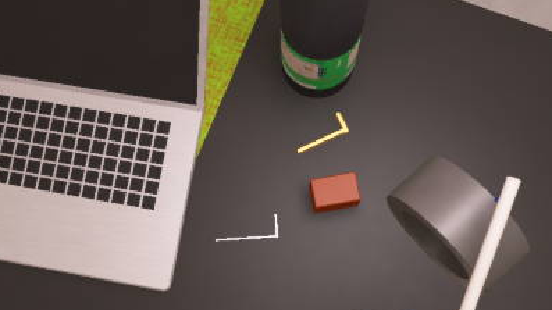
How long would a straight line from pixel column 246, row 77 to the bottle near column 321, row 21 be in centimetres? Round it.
roughly 26cm
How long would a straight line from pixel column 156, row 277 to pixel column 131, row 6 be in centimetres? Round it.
roughly 32cm
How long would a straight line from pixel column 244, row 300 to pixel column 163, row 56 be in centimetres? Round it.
roughly 31cm
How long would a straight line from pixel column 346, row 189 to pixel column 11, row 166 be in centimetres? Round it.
roughly 41cm
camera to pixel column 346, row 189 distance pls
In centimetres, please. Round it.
Roughly 109cm from the viewpoint.
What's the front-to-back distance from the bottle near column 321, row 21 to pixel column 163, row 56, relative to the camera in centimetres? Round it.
Approximately 18cm.
